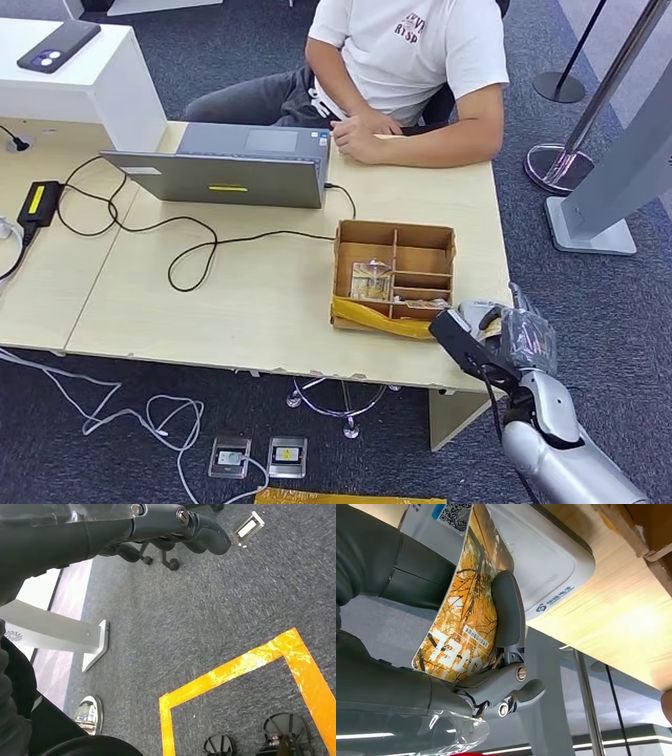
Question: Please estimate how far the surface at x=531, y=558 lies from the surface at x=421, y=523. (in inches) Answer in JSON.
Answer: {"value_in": 2.8}

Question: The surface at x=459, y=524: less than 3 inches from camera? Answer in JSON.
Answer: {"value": false}

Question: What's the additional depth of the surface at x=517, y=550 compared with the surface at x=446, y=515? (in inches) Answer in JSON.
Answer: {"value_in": 0.8}

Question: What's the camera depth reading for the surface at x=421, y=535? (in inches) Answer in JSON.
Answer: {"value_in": 5.5}

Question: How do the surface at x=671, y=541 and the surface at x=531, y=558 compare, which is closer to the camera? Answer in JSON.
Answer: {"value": "surface at x=671, y=541"}

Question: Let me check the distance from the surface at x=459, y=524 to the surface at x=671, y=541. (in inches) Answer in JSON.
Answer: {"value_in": 4.1}

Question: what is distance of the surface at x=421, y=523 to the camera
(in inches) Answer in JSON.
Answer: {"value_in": 5.2}

